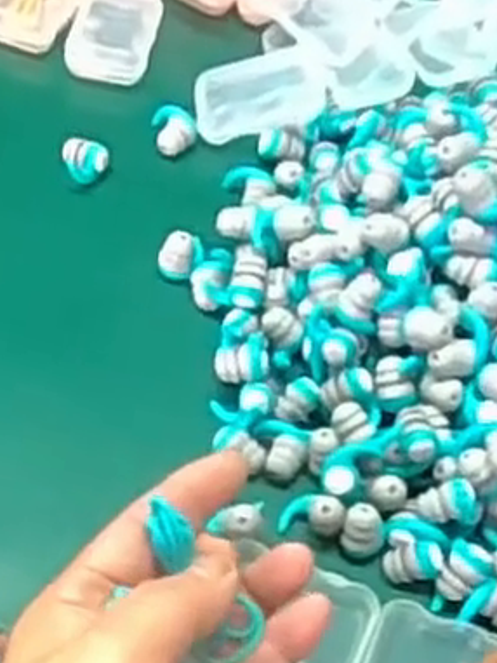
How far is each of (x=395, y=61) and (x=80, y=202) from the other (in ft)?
0.53

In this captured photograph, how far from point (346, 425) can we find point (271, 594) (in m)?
0.09

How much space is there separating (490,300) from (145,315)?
133 mm

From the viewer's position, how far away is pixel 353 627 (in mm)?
393

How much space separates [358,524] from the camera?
1.338ft

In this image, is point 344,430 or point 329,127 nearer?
point 344,430

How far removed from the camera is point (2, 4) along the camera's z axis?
56.6 centimetres

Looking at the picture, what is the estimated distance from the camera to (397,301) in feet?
1.42

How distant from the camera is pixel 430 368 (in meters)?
0.43

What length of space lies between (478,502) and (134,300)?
156 millimetres

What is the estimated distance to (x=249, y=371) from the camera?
0.44 m

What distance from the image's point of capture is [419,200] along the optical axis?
448 mm

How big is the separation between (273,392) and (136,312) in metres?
0.07

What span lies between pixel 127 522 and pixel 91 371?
0.429 feet

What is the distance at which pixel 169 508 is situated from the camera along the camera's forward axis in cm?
33.3

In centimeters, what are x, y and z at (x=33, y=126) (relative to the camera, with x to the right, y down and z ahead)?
(-9.5, -9.0, 53.6)

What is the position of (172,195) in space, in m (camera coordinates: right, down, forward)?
(-0.032, -0.057, 0.518)

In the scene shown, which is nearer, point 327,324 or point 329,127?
point 327,324

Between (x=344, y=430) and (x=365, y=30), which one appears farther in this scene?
(x=365, y=30)

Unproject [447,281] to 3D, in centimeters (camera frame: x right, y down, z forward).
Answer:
(7.0, -1.7, 44.0)

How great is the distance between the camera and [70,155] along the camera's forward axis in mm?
511
